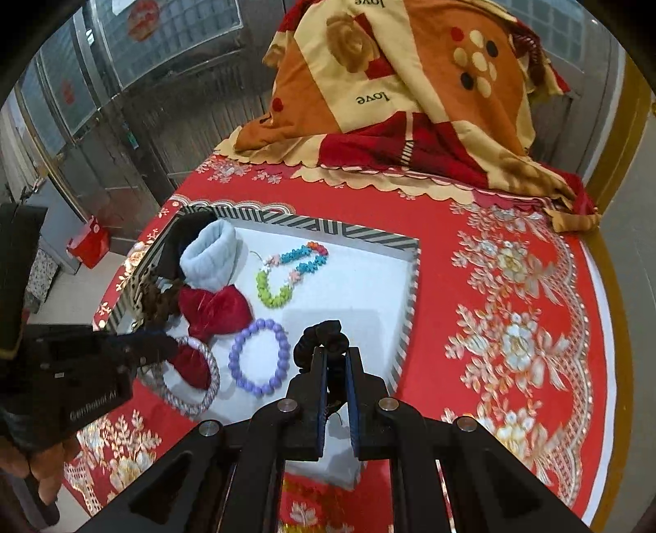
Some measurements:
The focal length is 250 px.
Question: Could you tell me how far apart point (445,219) and point (408,119) really are?
[1] 8.0 inches [2] 5.4 inches
Answer: 1

Question: the depth at point (422,470)?
[1] 0.9 inches [2] 1.8 inches
Answer: 2

Question: Point (349,486) is how far from the camera?
[1] 3.4 inches [2] 5.3 inches [3] 8.4 inches
Answer: 2

